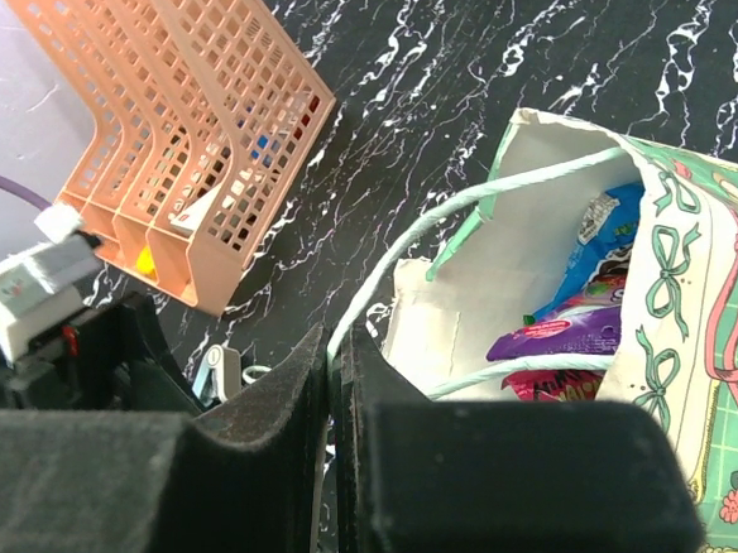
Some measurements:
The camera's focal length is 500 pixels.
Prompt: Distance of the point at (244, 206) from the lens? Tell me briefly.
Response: The estimated depth of the point at (244, 206) from the camera is 582 millimetres.

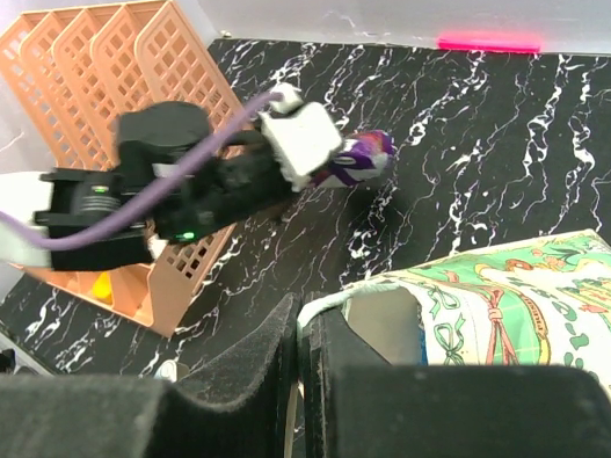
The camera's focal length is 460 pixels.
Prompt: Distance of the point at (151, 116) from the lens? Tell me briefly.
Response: The estimated depth of the point at (151, 116) from the camera is 343 millimetres.

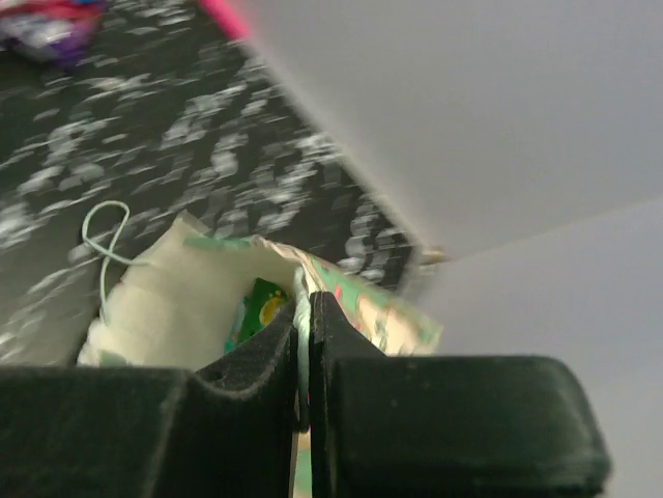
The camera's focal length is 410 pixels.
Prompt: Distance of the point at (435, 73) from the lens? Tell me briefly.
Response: The estimated depth of the point at (435, 73) from the camera is 531 millimetres.

